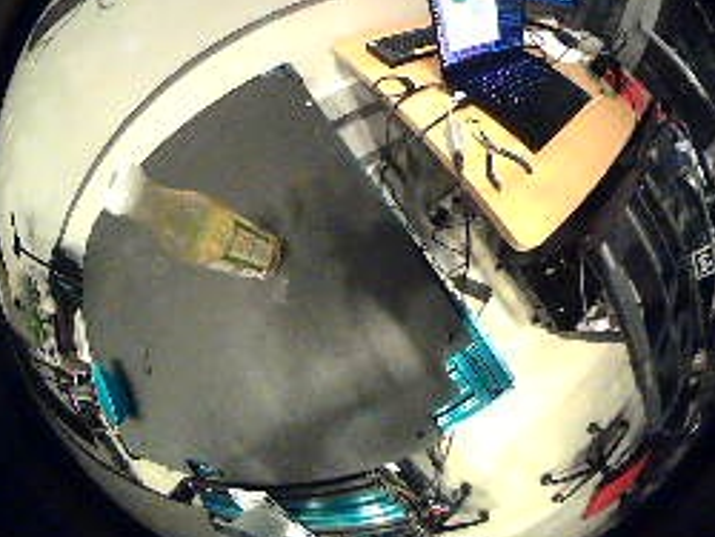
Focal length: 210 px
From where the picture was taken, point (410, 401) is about 24.4 cm away.
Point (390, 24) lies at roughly 41.1 cm from the camera.
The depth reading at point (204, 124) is 44.1 cm.
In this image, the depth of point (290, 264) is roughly 30.1 cm.
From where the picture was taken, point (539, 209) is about 25.4 cm away.
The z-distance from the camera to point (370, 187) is 29.7 cm.
